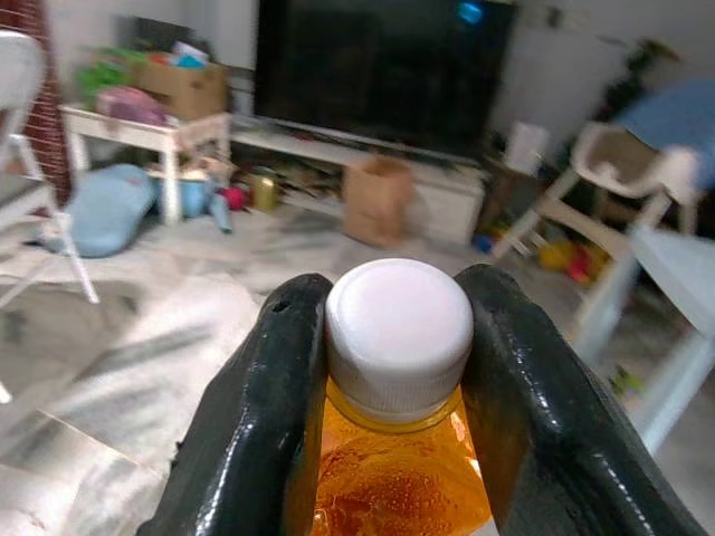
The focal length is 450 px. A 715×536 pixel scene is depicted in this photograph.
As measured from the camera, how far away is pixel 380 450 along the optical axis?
0.299 ft

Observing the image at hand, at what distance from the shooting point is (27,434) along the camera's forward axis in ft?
3.14

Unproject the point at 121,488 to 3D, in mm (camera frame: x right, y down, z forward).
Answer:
(-466, 446, 889)

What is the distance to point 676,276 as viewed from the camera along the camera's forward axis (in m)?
1.03

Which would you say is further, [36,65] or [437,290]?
[36,65]

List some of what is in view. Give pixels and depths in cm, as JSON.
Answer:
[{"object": "orange bottle", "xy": [393, 475], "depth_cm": 9.5}]

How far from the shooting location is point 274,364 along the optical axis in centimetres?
6.3

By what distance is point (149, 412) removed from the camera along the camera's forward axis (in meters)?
1.05

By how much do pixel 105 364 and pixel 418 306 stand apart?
1.29 metres

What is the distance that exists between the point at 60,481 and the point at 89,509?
0.09 m

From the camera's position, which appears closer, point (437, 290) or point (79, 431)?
point (437, 290)

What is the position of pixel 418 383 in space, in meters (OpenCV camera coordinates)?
(0.010, 0.020, 0.075)

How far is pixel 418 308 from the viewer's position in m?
0.08

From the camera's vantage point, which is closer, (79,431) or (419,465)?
(419,465)

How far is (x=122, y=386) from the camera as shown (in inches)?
43.32

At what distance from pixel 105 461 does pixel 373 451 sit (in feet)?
3.46

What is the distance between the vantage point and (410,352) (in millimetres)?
74

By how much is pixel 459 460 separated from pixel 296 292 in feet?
0.15
